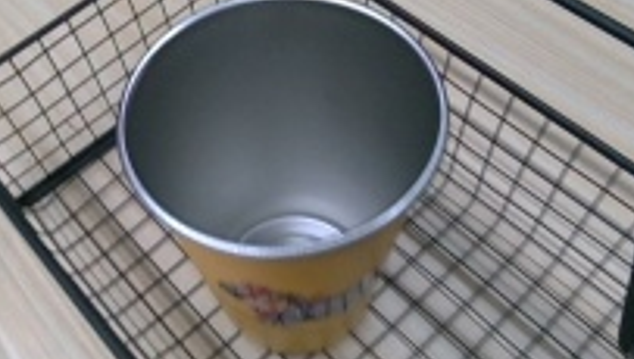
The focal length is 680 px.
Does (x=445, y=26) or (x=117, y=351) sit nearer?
(x=117, y=351)

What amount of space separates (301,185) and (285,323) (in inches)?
2.88

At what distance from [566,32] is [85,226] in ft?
0.793

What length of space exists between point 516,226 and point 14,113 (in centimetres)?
23.5

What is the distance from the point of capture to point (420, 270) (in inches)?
10.84

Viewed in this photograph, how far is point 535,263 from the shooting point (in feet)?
0.911

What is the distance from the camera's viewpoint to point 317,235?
282mm

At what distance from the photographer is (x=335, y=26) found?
0.673 feet

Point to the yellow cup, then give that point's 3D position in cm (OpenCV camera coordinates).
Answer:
(279, 145), at (-1.4, -1.3, 25.1)

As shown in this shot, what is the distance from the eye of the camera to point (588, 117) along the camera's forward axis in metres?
0.314

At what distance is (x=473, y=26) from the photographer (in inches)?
13.46

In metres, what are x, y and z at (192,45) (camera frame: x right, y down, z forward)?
(-0.037, -0.040, 0.198)

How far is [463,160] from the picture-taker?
30.1 centimetres

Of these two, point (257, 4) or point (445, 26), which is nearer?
point (257, 4)

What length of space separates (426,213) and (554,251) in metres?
0.050

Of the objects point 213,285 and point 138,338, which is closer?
point 213,285

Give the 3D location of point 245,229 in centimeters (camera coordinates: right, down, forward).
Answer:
(-3.0, 2.0, 27.9)

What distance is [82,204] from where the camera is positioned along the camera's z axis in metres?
0.288
